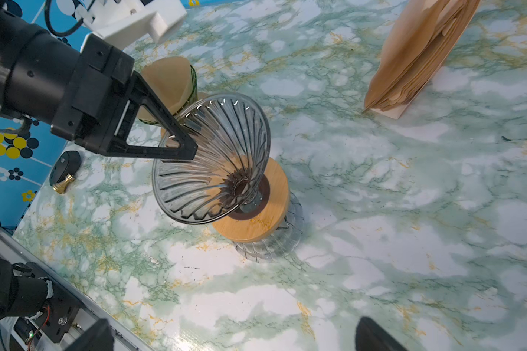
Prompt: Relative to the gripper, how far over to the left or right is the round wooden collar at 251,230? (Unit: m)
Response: right by 0.022 m

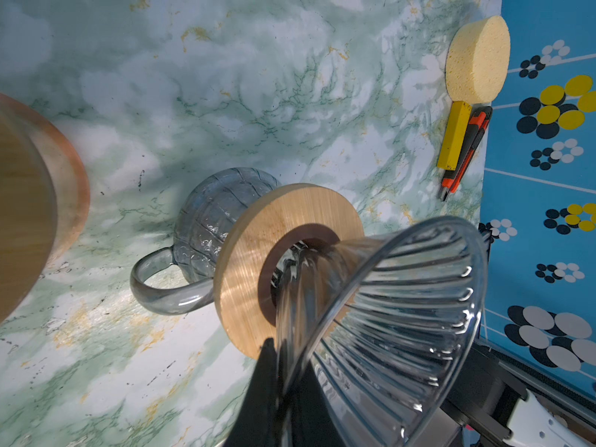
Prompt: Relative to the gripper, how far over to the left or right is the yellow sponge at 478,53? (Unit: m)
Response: right by 0.256 m

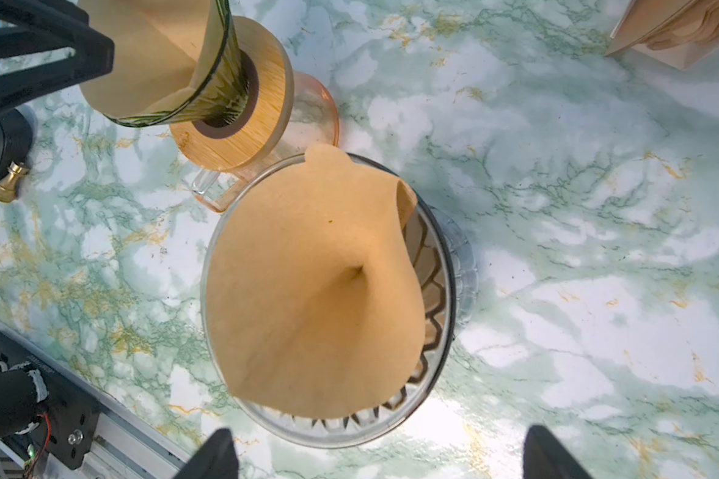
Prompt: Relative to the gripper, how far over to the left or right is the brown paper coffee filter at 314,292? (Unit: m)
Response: left by 0.030 m

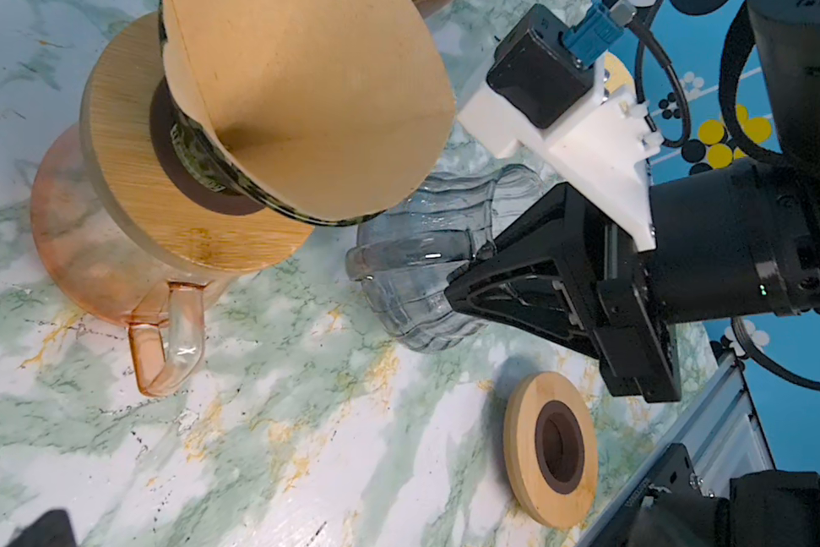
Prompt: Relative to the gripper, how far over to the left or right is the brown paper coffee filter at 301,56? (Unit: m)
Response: left by 0.015 m

